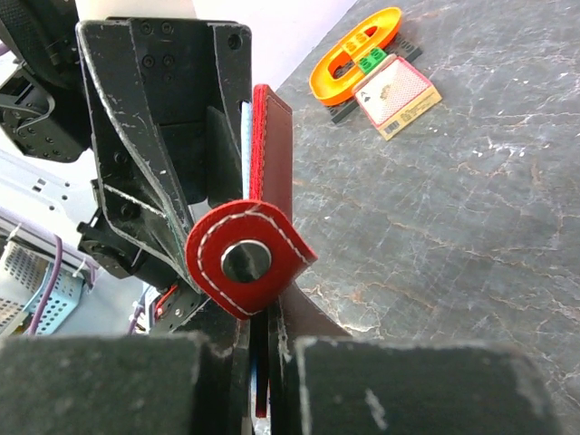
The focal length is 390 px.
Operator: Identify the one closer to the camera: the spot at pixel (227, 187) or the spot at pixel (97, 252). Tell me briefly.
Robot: The spot at pixel (227, 187) is nearer the lens.
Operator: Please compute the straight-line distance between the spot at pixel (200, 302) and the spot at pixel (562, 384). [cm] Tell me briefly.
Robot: I'd say 35.6 centimetres.
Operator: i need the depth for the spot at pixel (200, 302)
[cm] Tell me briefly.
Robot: It's 46.4 centimetres away.
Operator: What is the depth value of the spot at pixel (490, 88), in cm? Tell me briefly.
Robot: Approximately 35.7 centimetres.
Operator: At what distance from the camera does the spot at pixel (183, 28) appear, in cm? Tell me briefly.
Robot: It's 18.7 centimetres away.
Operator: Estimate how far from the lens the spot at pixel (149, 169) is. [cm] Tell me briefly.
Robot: About 16.5 centimetres.
